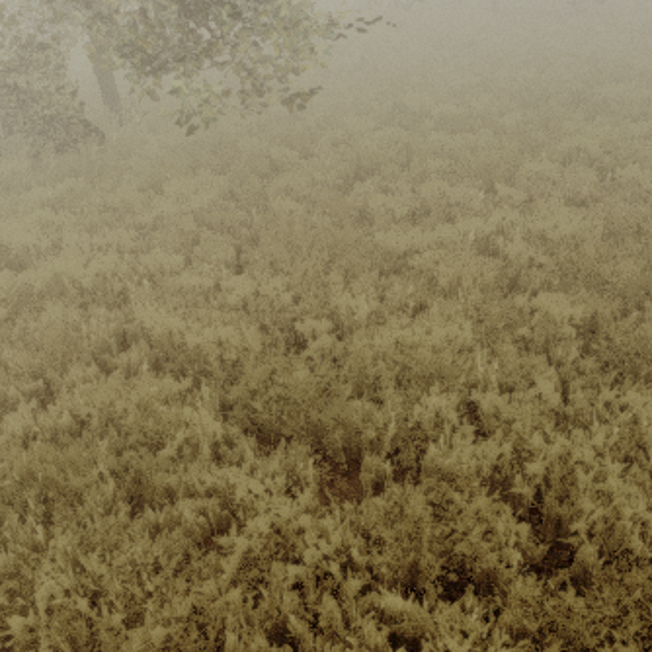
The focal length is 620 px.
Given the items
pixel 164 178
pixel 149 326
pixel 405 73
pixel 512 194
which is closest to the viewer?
pixel 149 326

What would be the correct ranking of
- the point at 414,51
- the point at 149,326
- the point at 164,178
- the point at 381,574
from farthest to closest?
1. the point at 414,51
2. the point at 164,178
3. the point at 149,326
4. the point at 381,574

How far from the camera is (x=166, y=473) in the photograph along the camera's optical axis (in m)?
4.59

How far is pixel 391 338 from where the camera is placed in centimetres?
566

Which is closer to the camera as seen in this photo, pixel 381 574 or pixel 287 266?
pixel 381 574

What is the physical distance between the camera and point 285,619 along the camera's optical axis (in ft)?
12.5

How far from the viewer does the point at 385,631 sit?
364 centimetres

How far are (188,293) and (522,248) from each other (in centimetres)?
385

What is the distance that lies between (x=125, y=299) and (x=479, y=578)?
4.95 metres

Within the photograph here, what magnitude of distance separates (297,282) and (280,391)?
2318mm

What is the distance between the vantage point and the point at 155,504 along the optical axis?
4.75m

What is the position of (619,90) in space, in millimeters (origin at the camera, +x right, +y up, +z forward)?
(6541, 5333, 13993)

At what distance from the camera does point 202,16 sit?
904cm

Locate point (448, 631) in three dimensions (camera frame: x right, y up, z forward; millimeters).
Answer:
(639, -1620, 3668)

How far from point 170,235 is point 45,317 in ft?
7.57

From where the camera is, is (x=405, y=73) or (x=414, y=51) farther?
(x=414, y=51)

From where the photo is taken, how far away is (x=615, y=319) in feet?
22.0

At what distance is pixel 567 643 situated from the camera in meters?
3.70

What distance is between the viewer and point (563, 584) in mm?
4281

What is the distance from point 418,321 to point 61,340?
133 inches

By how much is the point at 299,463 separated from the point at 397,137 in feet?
23.7

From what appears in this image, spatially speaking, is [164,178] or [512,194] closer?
[512,194]

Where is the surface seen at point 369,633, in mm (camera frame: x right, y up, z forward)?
(216, -1614, 3595)
